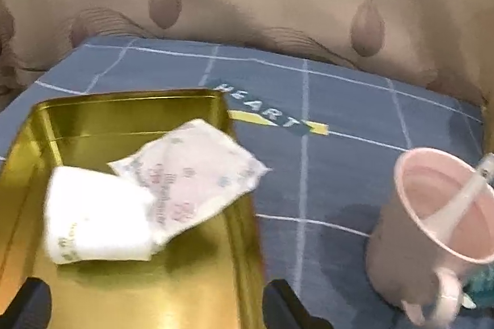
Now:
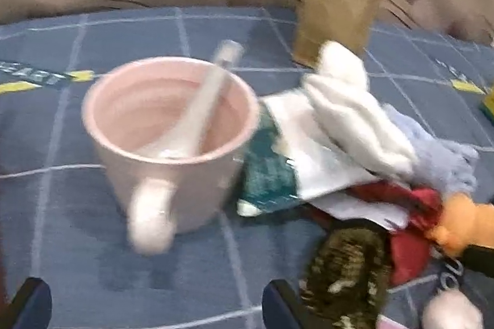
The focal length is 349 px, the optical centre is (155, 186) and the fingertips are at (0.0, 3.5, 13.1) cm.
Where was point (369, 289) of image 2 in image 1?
out of view
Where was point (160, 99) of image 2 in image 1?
[423, 186]
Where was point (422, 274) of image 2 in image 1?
out of view
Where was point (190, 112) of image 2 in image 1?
[449, 207]
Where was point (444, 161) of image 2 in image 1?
out of view
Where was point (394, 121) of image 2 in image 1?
out of view
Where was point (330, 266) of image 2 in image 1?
out of view
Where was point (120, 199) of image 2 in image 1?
[380, 272]
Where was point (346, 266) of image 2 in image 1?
out of view
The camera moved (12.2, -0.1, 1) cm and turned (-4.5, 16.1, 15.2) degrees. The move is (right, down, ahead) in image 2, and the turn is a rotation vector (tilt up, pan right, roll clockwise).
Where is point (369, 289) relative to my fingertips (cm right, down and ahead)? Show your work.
Same point in image 1: out of view, so can't triangulate
Estimated depth: about 16.7 cm
Right of the camera: about 12.3 cm
Down from the camera: about 5.9 cm
Offset = (right, down, depth) - fingertips = (12.3, 5.9, 16.7) - (0.0, 3.5, 13.1) = (12.3, 2.4, 3.6) cm
Between the fingers? no
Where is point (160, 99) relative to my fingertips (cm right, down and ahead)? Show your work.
Same point in image 1: (423, 186)
Lens distortion: too large to triangulate
Estimated depth: about 22.9 cm
Right of the camera = (x - centre x) * depth / focal length = (160 - 155) * 22.9 / 349 = 0.3 cm
Down from the camera = (y - centre y) * depth / focal length = (99 - 186) * 22.9 / 349 = -5.7 cm
Offset = (right, down, depth) - fingertips = (0.3, -5.7, 22.9) - (0.0, 3.5, 13.1) = (0.3, -9.2, 9.8) cm
Between the fingers? no
